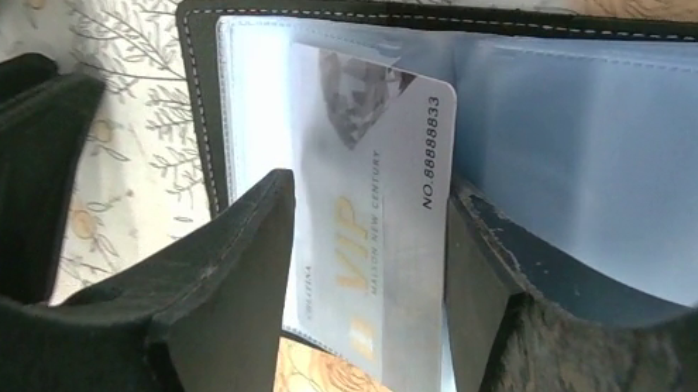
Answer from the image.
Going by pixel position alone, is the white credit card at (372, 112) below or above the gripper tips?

Above.

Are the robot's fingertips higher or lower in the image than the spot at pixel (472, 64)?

Lower.

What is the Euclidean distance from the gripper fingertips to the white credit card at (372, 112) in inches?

About 0.8 inches.

